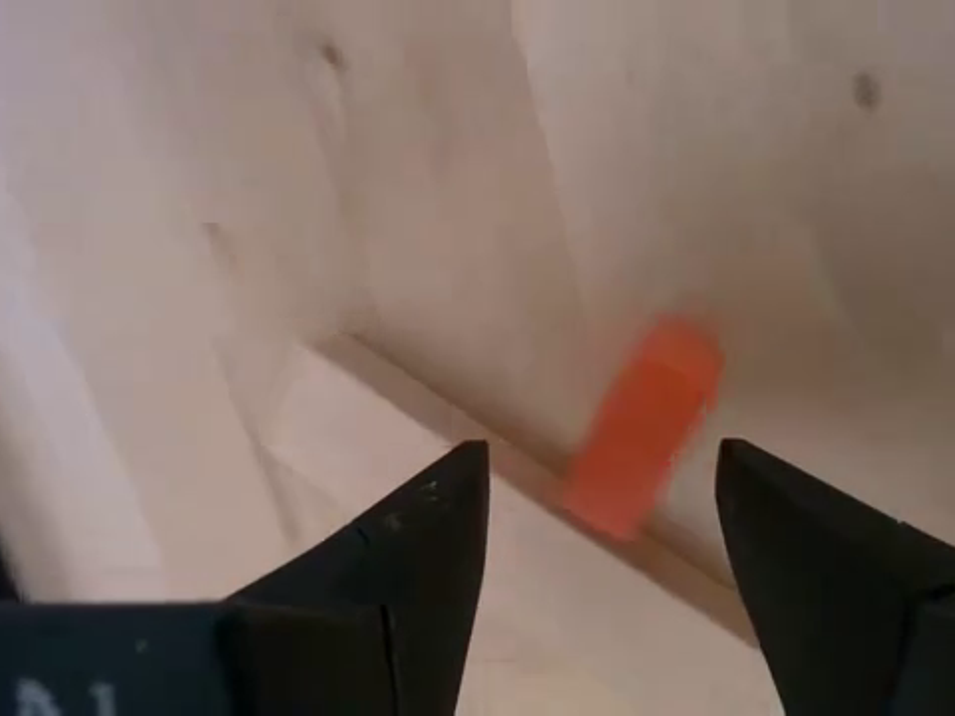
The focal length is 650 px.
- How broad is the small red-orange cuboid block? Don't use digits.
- eighteen millimetres
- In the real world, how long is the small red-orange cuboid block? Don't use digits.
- forty-six millimetres
